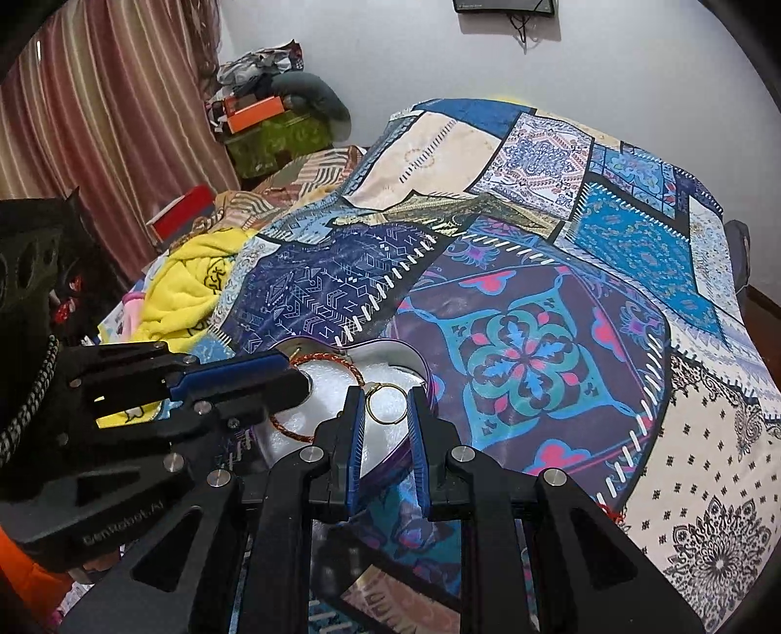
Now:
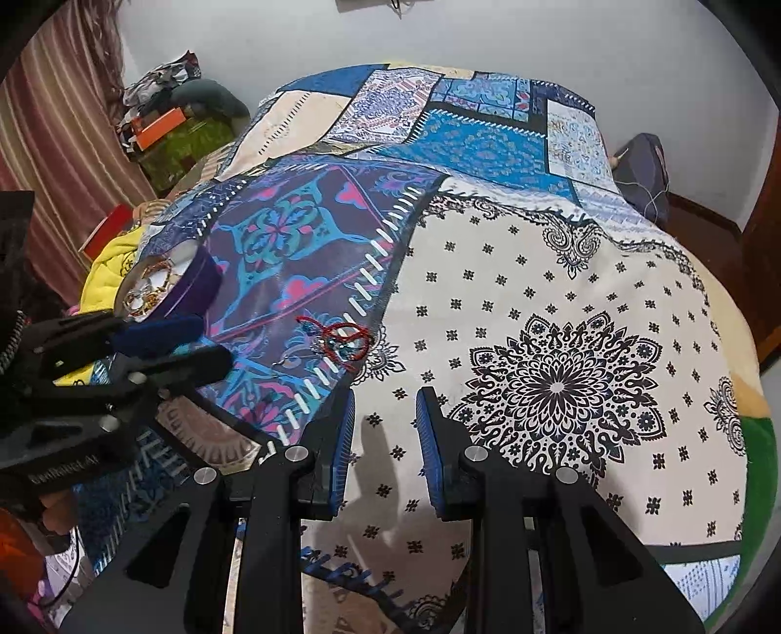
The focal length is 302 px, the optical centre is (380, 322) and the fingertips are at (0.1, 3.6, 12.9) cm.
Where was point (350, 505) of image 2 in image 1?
out of view
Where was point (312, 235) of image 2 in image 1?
[579, 390]
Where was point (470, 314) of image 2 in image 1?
[682, 496]
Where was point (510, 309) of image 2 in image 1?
[703, 491]
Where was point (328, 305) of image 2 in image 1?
[584, 483]
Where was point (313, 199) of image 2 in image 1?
[566, 326]
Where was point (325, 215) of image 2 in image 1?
[589, 361]
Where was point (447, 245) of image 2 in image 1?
[685, 427]
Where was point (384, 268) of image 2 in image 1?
[641, 449]
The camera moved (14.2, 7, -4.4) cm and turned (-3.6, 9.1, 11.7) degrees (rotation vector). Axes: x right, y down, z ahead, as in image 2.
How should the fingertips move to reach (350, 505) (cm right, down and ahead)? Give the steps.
In image 1: out of view, so can't triangulate
Estimated depth ≈ 12.5 cm
Right of the camera ≈ -1.5 cm
Down from the camera ≈ 8.7 cm
From the fingertips = (right, down, depth) − fingertips = (-1.5, 8.7, 12.5) − (0.1, 3.6, 12.9) = (-1.6, 5.1, -0.4) cm
Is that point where the fingertips would close? no
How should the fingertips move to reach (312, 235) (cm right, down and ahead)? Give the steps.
In image 1: (579, 390)
Lens distortion: too large to triangulate
Estimated depth ≈ 20.6 cm
Right of the camera ≈ -4.9 cm
Down from the camera ≈ -6.3 cm
From the fingertips = (right, down, depth) − fingertips = (-4.9, -6.3, 20.6) − (0.1, 3.6, 12.9) = (-5.0, -9.9, 7.7) cm
Is that point where the fingertips would close? no
